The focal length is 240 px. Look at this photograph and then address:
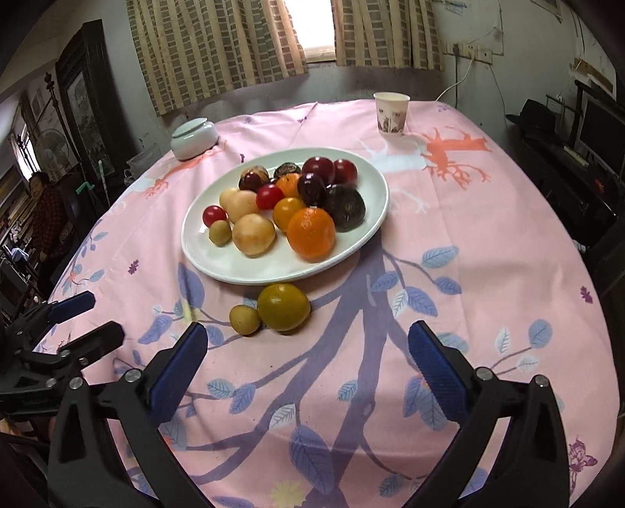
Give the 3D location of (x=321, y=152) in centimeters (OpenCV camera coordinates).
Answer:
(1.9, -15.6, 34.3)

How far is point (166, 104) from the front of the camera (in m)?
1.011

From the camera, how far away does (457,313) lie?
0.172 meters

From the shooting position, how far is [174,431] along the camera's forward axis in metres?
0.137

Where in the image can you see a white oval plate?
[203,262]

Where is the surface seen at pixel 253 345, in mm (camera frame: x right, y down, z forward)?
(-47, 76, 191)

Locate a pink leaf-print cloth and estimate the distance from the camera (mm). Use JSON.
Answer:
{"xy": [488, 254], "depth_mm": 192}

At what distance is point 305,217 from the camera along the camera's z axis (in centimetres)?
21.5

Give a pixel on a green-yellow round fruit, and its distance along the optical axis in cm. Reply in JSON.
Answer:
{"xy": [283, 307], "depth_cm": 17.9}

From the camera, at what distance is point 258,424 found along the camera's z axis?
14.4 cm

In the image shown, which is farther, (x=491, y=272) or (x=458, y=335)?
(x=491, y=272)

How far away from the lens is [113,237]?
0.362m

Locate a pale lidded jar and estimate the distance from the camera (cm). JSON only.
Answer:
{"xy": [193, 140], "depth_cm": 51.8}

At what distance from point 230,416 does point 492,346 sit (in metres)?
0.214

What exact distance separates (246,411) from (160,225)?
33.3 cm

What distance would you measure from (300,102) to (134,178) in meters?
1.040

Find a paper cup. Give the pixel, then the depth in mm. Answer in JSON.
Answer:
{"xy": [390, 113], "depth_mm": 380}

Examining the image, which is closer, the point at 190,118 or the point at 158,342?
the point at 158,342

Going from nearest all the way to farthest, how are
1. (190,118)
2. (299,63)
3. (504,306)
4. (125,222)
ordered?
(504,306), (125,222), (299,63), (190,118)

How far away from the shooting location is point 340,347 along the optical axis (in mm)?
178

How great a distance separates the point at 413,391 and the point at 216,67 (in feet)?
4.312

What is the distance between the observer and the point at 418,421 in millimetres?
125
